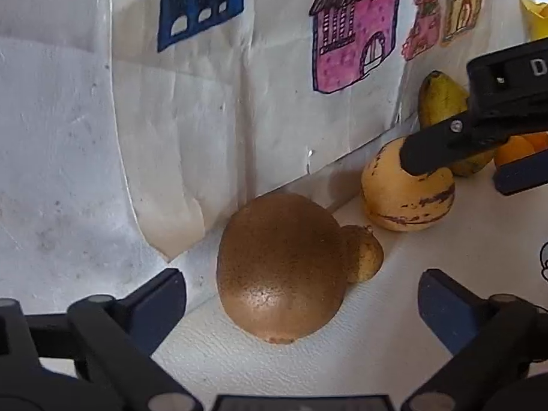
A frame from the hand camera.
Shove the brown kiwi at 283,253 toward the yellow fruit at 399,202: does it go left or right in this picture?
right
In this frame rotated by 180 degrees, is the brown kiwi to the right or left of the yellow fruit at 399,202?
right
